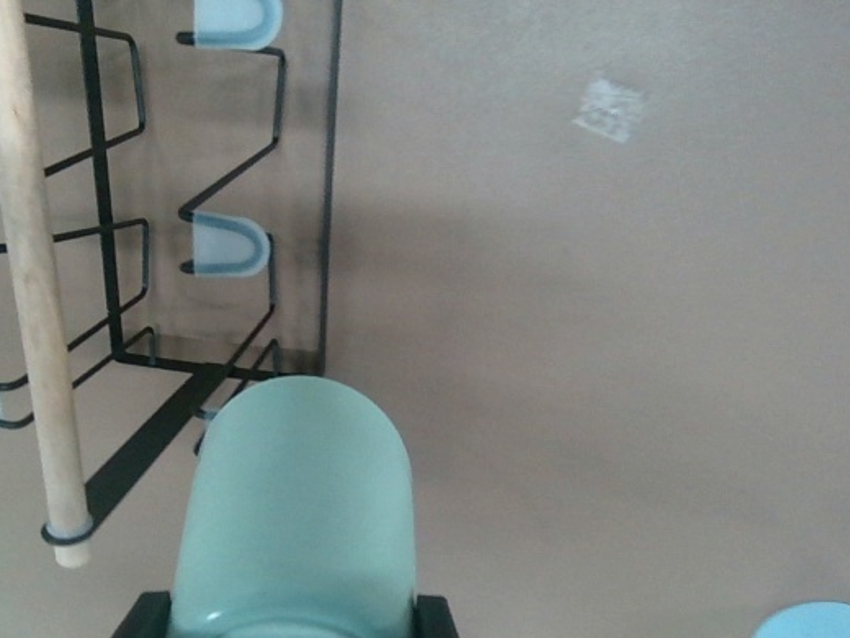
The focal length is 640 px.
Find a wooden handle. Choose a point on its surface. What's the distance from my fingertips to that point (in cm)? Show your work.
Where the fingertips would meet: at (297, 625), depth ≈ 16.4 cm
Wooden handle: at (17, 179), depth ≈ 17.9 cm
Ahead = object depth − fingertip depth = 17.9 − 16.4 = 1.5 cm
Right of the fingertips ≈ -8.1 cm
Down from the fingertips ≈ -12.1 cm
Straight-line distance = √(ahead² + right² + down²) = √(1.5² + (-8.1)² + (-12.1)²) = 14.6 cm
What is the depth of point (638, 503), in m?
0.382
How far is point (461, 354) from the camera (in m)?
0.361
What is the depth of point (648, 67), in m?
0.288
